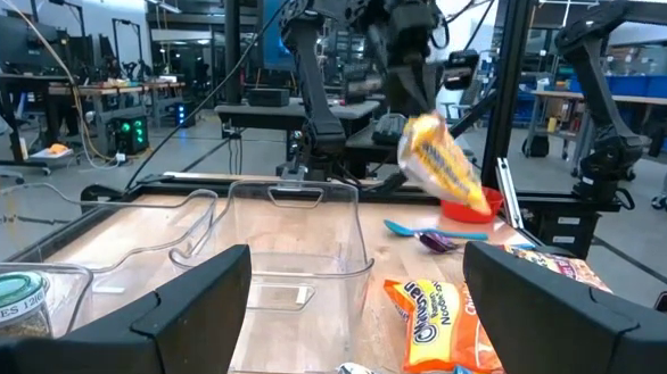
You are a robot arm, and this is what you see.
Prompt: Suppose the jar at x=0, y=305 and the yellow ramen packet at x=435, y=165 trade spots. Would the jar at x=0, y=305 then be the one farther right in the image?
Response: yes

Prompt: If I put my fingers on the left side of the yellow ramen packet at x=435, y=165, from the camera's view, are they between the yellow ramen packet at x=435, y=165 and the jar at x=0, y=305?
Response: yes

Prompt: In OpenGL-style texture coordinates with v = 0 at the bottom of the image, which has the greater v, the yellow ramen packet at x=435, y=165 or the jar at x=0, y=305?
Response: the yellow ramen packet

